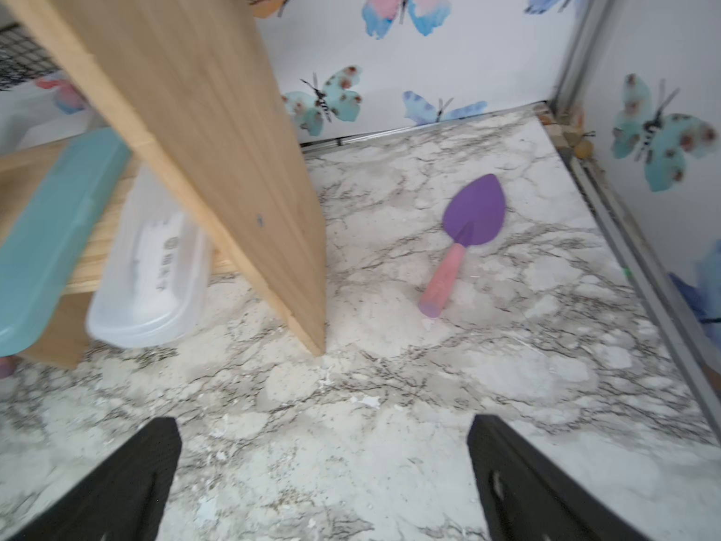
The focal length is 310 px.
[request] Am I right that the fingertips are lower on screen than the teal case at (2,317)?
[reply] Yes.
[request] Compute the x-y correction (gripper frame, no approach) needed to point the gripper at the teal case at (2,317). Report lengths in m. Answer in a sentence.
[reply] The alignment correction needed for the teal case at (2,317) in gripper coordinates is 0.224 m left and 0.047 m down.
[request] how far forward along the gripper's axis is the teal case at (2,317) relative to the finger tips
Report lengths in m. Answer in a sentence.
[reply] Along the tool axis, the teal case at (2,317) sits beyond the tool tip by 0.117 m.
